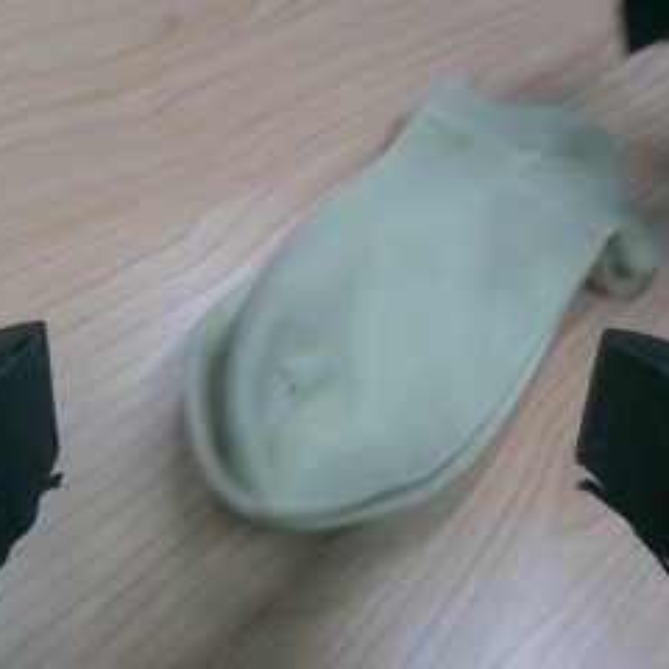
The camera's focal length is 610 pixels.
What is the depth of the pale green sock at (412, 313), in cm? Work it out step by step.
Actual size ~ 8.0 cm
Edge pixels: (314, 212), (508, 412)
Apparent size = sqrt((508 - 314)**2 + (412 - 212)**2) = 279 px
Depth = focal length * actual size / apparent size = 610 * 8.0 / 279 = 17.5 cm
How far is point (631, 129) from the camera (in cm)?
25.9
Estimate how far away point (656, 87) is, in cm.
28.5
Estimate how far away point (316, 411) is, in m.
0.14
